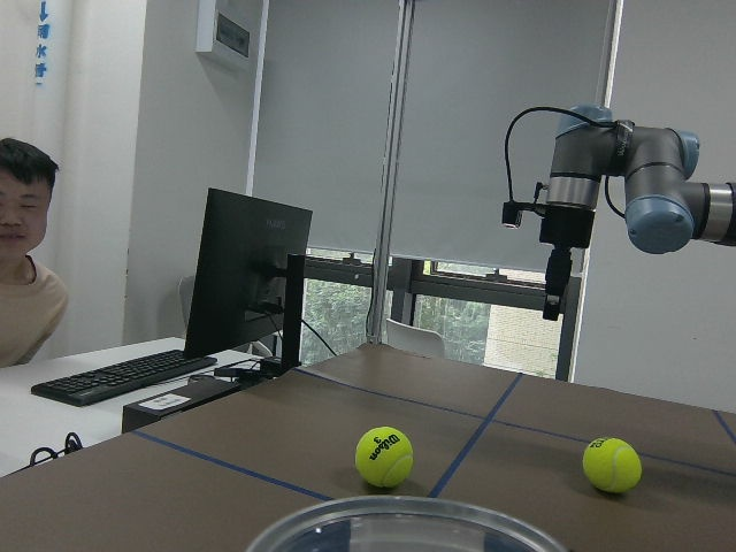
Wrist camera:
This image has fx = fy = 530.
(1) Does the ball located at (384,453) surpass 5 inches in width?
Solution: No.
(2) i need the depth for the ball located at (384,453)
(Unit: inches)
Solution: 23.9 inches.
